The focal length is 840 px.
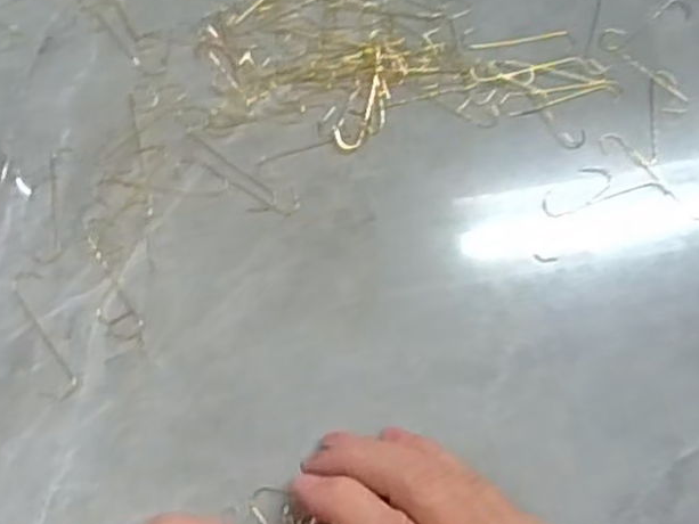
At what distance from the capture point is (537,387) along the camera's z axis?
0.373 metres

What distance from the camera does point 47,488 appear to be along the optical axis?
33.9cm

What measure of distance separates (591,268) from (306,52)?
7.26 inches

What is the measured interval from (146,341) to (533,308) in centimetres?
17.3

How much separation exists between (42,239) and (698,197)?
0.319 meters

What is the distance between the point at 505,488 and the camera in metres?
0.357

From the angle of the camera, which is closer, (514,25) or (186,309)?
(186,309)

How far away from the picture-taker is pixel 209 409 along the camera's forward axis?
1.161ft

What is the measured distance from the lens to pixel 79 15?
1.474 feet

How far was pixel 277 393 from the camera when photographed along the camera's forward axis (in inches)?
14.13

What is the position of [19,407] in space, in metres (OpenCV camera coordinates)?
(-0.139, 0.061, 0.353)

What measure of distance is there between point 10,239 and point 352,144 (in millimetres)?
171

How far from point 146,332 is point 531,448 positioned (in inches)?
6.77

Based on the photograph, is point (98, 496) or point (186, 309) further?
point (186, 309)

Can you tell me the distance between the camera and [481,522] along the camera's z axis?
310 mm

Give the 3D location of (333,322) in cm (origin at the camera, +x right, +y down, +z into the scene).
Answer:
(-0.8, 2.7, 38.1)

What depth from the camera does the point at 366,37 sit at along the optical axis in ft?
1.494

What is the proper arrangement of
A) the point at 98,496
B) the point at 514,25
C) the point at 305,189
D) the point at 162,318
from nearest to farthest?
the point at 98,496
the point at 162,318
the point at 305,189
the point at 514,25

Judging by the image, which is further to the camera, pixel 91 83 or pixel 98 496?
pixel 91 83

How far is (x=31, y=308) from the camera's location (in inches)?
14.63

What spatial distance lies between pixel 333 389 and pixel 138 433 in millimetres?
83

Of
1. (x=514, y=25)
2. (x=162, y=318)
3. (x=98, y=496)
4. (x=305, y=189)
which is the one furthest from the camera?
(x=514, y=25)

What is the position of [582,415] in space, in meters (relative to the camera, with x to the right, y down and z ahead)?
(0.099, 0.065, 0.370)
